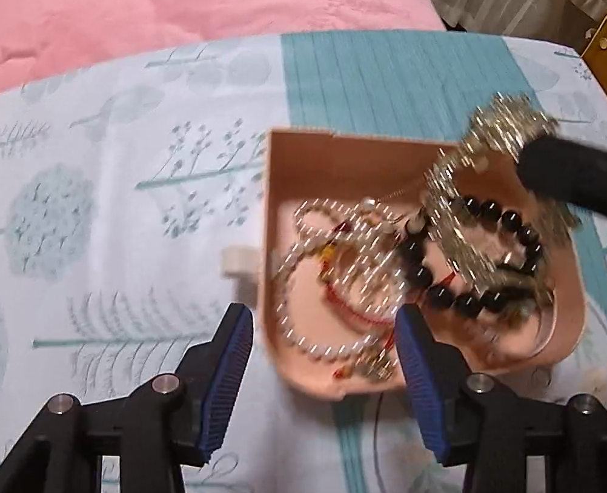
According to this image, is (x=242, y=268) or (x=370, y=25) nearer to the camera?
(x=242, y=268)

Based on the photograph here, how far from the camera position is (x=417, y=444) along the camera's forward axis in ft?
0.632

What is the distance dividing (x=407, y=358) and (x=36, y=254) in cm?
25.3

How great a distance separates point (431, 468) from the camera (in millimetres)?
187

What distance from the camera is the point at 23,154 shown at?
24.9cm

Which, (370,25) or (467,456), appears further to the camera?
(370,25)

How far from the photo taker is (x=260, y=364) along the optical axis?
0.679 feet

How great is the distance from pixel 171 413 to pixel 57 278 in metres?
0.199

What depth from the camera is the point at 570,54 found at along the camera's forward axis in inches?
13.33

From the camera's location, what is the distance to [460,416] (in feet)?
0.236

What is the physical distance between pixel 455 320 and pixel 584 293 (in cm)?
8.5

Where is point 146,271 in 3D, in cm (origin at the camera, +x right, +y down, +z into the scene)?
(-9.9, 1.7, 22.2)

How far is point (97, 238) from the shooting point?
0.228 metres

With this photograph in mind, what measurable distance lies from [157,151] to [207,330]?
135 mm

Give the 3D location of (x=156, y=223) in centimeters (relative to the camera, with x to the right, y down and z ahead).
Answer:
(-9.7, -1.4, 23.4)

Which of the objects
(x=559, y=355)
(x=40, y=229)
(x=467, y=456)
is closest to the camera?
(x=467, y=456)

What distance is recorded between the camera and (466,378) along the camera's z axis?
3.11 inches

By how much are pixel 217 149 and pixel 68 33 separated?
1.903 ft

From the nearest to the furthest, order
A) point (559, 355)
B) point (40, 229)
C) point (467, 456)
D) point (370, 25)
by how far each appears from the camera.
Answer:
point (467, 456) < point (559, 355) < point (40, 229) < point (370, 25)

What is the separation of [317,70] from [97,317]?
252mm

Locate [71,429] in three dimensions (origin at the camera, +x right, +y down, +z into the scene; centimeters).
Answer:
(-5.0, 4.0, 6.2)

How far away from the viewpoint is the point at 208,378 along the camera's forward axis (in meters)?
0.084
